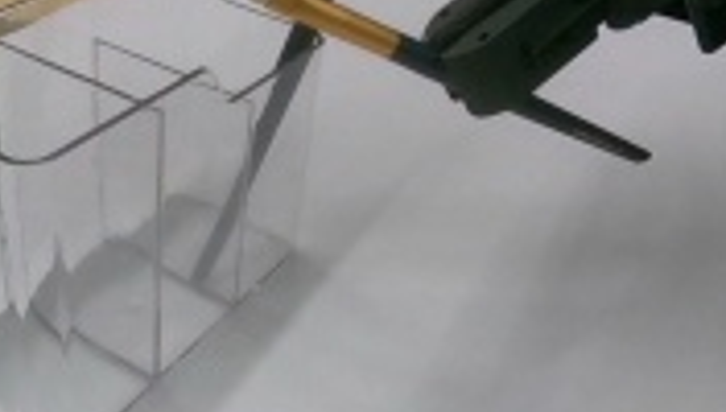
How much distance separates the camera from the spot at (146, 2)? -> ~28 cm.
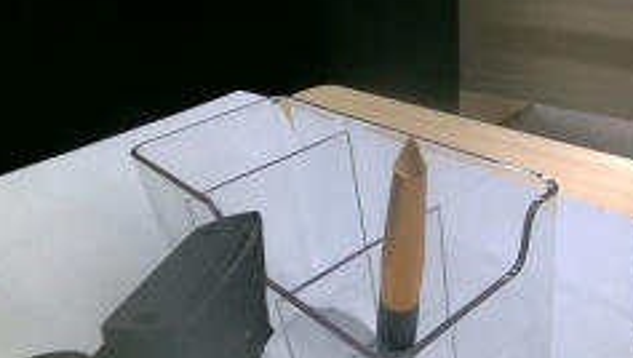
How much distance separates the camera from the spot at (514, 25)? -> ~149 cm.
